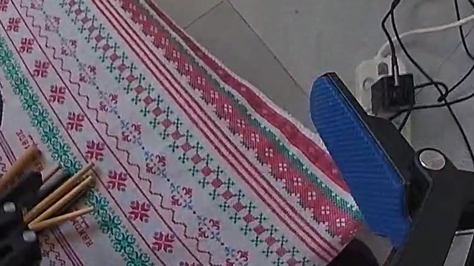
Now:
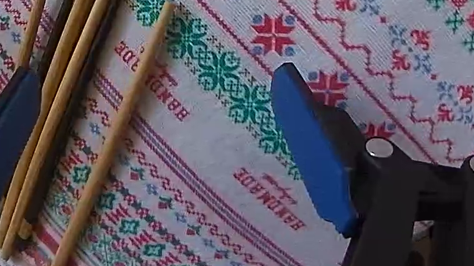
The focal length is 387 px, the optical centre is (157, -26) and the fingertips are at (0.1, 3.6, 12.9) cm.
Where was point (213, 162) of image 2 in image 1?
out of view
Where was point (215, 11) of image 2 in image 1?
[113, 195]
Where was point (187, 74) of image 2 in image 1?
[94, 221]
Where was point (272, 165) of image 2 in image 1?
out of view
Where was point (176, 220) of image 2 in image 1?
out of view
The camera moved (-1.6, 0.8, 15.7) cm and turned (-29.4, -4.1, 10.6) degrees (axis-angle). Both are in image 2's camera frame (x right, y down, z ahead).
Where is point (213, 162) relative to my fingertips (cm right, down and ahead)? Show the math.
In image 1: out of view, so can't triangulate
Depth ≈ 14.4 cm
Right of the camera ≈ 2.3 cm
Down from the camera ≈ 7.8 cm
From the fingertips = (right, down, depth) - fingertips = (2.3, 7.8, 14.4) - (0.1, 3.6, 12.9) = (2.2, 4.2, 1.5) cm
Is that point where the fingertips would close? no
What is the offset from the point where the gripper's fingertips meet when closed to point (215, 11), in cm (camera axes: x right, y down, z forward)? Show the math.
In image 1: (113, 195)
Lens distortion: large, but it has little effect on this depth
Corrected for the turn = (113, 195) rotated by (29.4, 4.1, -10.6) degrees = (164, -22)
Disparity in x = 164 - 215 = -51 px
Pixels from centre = 164 - 157 = 7 px
Depth = (focal length * move right - pixels from centre * move ahead) / disparity = (387 * (-1.6) - 7 * 15.7) / (-51) = (-619.2 - 109.9) / (-51) = -729.1 / (-51) = 14.3 cm
Right of the camera = (x - centre x) * depth / focal length = (215 - 157) * 14.3 / 387 = 2.1 cm
Down from the camera = (y - centre y) * depth / focal length = (11 - (-26)) * 14.3 / 387 = 1.4 cm
From the fingertips = (right, down, depth) - fingertips = (2.1, 1.4, 14.3) - (0.1, 3.6, 12.9) = (2.0, -2.2, 1.4) cm
Is that point where the fingertips would close? no
